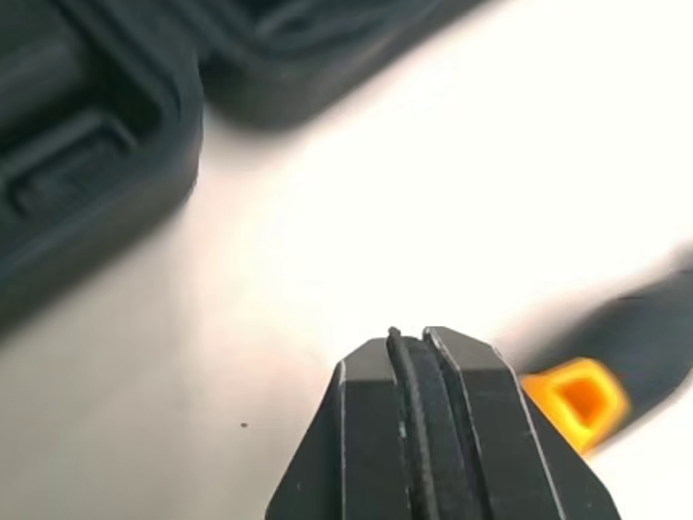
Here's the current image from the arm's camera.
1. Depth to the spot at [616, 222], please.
175 mm
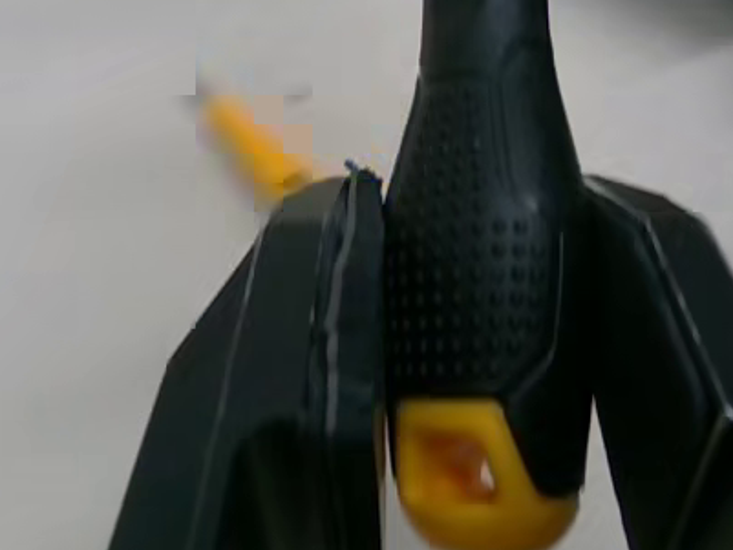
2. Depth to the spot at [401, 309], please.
77 mm
